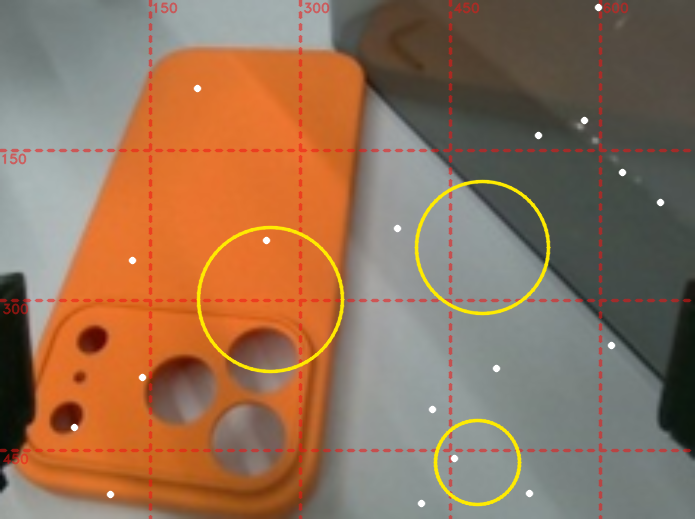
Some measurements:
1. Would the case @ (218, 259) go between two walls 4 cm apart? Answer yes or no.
no
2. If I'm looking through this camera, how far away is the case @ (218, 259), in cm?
17.5
